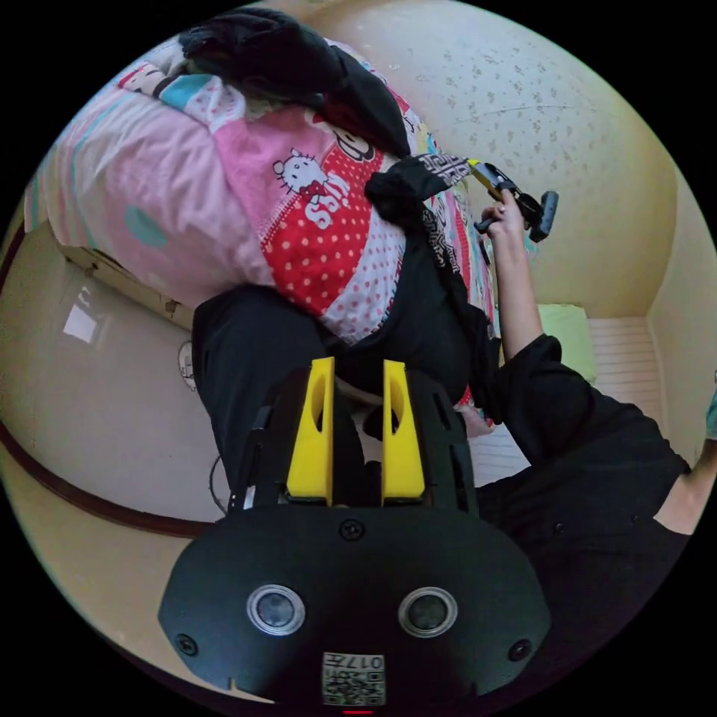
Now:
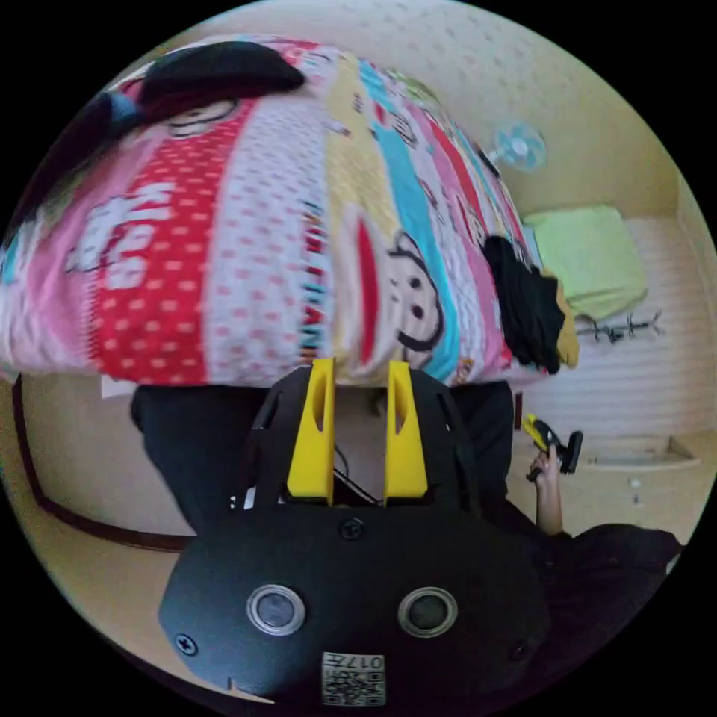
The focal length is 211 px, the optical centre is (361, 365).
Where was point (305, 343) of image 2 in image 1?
[384, 321]
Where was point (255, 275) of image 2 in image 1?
[377, 270]
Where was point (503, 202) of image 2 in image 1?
[485, 285]
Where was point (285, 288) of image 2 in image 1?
[386, 286]
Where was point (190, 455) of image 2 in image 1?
[293, 358]
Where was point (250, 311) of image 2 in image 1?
[370, 287]
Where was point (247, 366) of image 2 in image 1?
[352, 317]
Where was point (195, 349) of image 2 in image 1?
[335, 289]
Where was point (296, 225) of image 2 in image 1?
[394, 256]
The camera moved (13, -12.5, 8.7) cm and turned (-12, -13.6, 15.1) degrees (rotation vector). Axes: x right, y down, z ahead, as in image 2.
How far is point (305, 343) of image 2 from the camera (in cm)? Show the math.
Same point in image 1: (384, 321)
Lens distortion: small
Corrected for the turn = (384, 321) rotated by (12, 13.6, -15.1) degrees = (420, 256)
Disparity in x = 420 - 305 = 115 px
Pixels from centre = 420 - 361 = 59 px
Depth = (focal length * move right - pixels from centre * move ahead) / disparity = (211 * 13 - 59 * 8.7) / 115 = (2743 - 513.3) / 115 = 2229.7 / 115 = 19.4 cm
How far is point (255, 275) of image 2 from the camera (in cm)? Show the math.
Same point in image 1: (377, 270)
Lens distortion: too large to triangulate
Depth ≈ 15.4 cm
